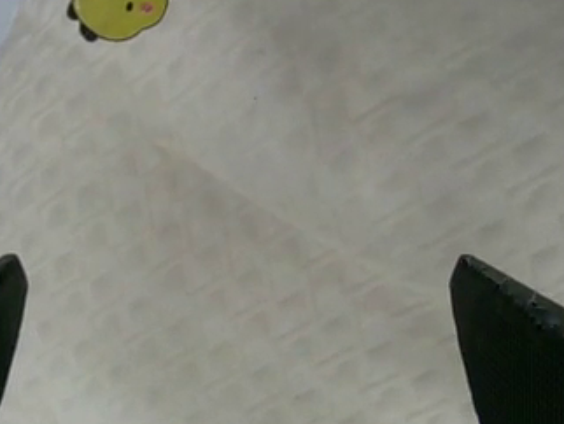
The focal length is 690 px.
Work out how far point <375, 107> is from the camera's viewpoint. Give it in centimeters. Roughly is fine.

about 20 cm

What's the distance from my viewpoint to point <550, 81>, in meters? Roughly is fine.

about 0.18 m

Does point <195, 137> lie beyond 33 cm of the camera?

nope

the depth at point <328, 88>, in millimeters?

about 201 mm

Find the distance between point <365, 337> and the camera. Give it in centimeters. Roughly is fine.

about 21 cm

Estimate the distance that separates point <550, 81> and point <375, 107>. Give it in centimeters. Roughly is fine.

about 5 cm

